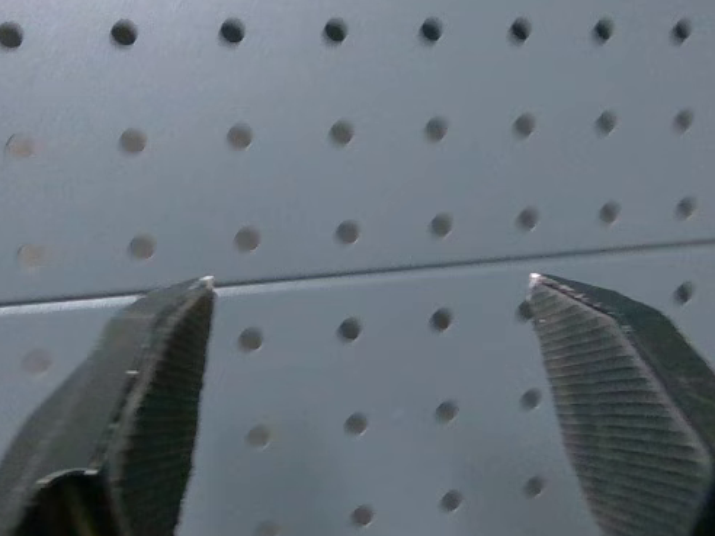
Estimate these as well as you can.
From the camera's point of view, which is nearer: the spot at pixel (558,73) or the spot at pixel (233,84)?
the spot at pixel (233,84)

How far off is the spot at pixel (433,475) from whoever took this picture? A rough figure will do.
160 millimetres

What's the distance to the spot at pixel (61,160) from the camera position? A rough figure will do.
132 millimetres

